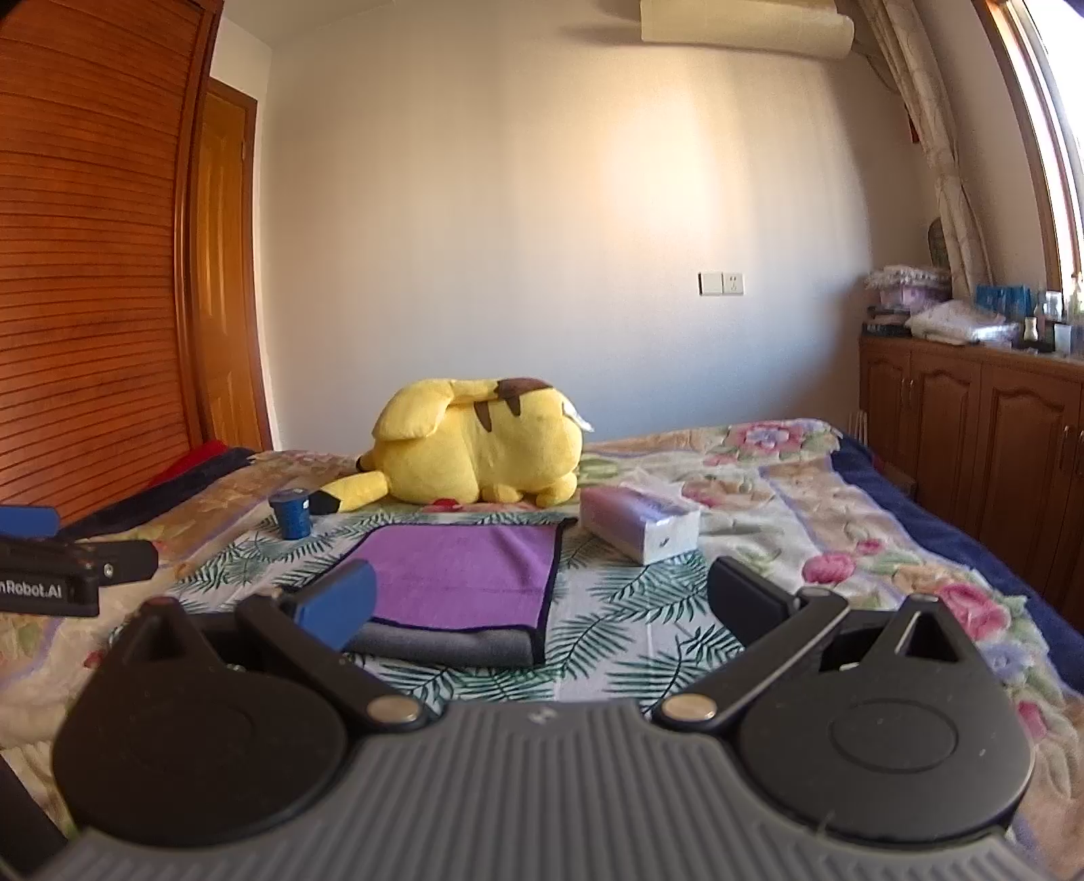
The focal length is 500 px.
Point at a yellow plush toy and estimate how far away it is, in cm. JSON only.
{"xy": [465, 442], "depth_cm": 86.3}
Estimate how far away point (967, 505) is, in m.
1.015
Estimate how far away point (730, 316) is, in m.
1.720
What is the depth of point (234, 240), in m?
1.690
